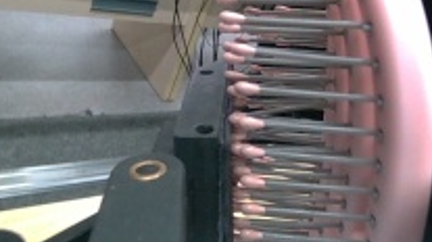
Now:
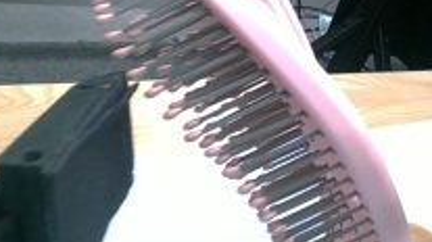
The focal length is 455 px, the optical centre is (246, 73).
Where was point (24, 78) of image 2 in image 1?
out of view
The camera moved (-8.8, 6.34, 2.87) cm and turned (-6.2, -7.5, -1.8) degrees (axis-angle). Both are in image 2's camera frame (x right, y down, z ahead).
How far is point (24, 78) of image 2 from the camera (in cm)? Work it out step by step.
Same point in image 1: out of view, so can't triangulate
Depth by eye ≈ 118.8 cm
